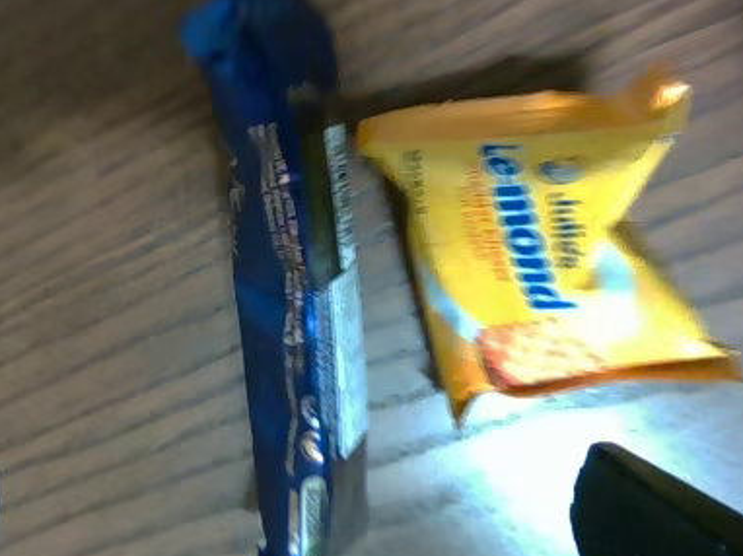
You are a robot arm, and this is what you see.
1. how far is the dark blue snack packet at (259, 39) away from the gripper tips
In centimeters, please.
8.0 cm
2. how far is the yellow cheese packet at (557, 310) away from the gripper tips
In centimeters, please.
7.3 cm
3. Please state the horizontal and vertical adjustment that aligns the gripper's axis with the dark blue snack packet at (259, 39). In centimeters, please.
left by 0.3 cm, up by 5.5 cm
